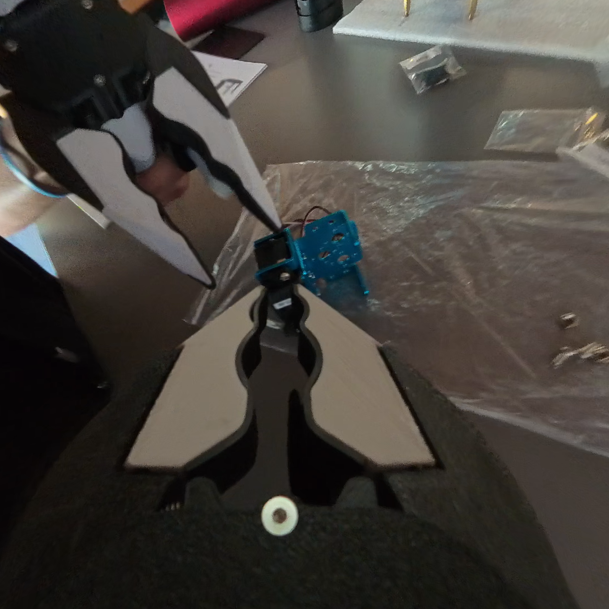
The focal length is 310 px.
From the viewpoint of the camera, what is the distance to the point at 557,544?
13.2 centimetres

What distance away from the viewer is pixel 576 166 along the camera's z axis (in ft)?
0.70

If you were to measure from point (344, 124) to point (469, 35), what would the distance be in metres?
0.13

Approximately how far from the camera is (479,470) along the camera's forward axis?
0.06 m

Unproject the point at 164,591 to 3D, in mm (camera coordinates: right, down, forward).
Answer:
(-20, 40, 40)

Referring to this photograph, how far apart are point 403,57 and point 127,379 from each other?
395mm

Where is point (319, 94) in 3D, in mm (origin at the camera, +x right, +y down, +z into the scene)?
(13, -220, 338)

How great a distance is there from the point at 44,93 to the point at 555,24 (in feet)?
1.23

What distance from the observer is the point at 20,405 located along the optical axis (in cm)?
17.0

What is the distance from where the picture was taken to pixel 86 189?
147 millimetres

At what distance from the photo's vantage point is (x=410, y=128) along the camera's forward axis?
274mm

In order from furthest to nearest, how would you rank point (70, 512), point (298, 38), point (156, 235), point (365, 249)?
point (298, 38) > point (365, 249) > point (156, 235) > point (70, 512)

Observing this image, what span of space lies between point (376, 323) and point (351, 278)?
0.125ft

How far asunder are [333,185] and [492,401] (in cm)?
19.7

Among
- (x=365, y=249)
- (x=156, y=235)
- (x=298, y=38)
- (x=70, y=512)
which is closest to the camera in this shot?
(x=70, y=512)

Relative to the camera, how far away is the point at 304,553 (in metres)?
0.04

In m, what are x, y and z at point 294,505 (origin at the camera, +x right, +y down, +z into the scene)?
(-0.002, 0.037, 0.055)

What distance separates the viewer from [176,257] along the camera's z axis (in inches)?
6.14

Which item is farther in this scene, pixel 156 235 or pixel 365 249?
pixel 365 249

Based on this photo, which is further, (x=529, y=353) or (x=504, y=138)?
(x=504, y=138)

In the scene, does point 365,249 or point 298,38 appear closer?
point 365,249

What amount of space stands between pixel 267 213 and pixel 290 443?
0.435 feet

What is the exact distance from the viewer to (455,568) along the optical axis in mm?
45
